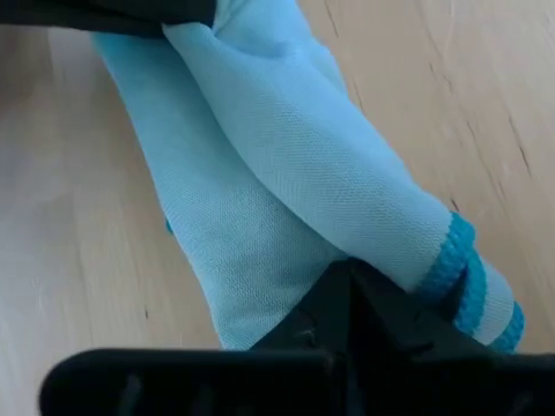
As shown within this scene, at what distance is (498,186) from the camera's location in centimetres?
9.2

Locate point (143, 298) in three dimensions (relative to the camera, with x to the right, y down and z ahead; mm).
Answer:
(-39, 27, 114)

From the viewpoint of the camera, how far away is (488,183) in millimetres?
92

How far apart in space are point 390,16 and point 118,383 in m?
0.111

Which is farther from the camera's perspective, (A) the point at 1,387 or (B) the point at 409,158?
(A) the point at 1,387

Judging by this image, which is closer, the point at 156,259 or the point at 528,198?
the point at 528,198

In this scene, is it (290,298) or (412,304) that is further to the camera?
(290,298)

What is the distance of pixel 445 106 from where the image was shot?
98 mm

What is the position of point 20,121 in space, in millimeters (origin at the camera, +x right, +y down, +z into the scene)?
(-86, -29, 135)

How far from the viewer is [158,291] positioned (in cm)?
11.3

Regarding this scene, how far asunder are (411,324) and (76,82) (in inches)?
5.05

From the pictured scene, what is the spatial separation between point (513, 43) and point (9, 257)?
165 millimetres

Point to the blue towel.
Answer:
[289,173]

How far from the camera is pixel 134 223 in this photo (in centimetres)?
11.8

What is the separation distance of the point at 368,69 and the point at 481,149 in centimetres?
3.9

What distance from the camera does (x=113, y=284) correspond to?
11.7cm

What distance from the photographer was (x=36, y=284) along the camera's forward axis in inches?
4.88

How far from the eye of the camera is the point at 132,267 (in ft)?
0.380
